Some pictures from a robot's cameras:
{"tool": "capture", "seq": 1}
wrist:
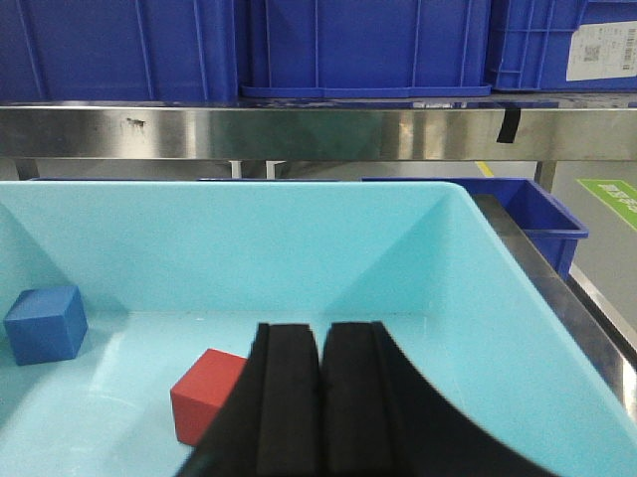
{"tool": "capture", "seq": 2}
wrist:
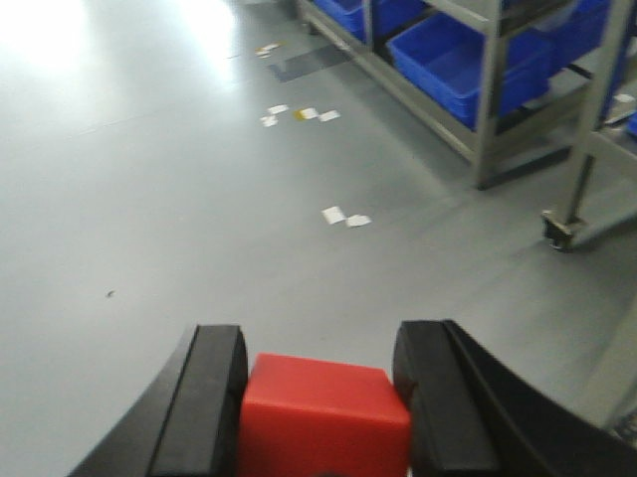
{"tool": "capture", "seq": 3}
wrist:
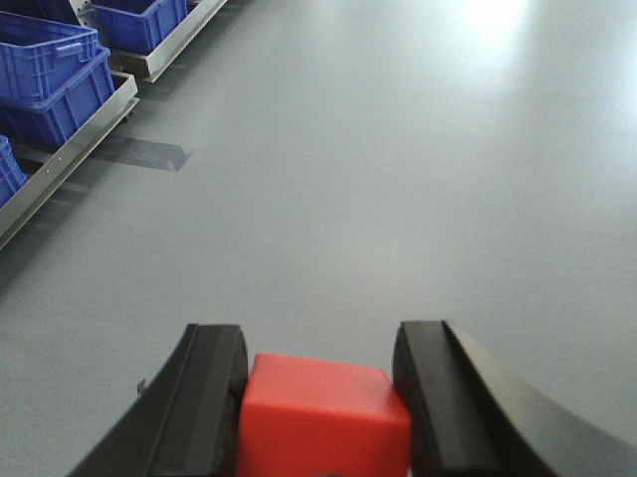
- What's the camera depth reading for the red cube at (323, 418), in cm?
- 10.0 cm
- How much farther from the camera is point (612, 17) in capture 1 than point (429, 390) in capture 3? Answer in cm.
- 58.3 cm
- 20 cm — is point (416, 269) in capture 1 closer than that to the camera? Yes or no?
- No
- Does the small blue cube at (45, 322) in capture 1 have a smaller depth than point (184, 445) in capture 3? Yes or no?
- No
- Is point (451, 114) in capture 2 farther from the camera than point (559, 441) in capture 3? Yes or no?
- Yes
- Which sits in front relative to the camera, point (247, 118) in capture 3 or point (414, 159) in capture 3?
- Point (414, 159) in capture 3
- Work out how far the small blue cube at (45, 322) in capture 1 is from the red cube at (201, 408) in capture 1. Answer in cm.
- 13.0 cm
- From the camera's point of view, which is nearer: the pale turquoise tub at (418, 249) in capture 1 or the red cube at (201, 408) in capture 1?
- The red cube
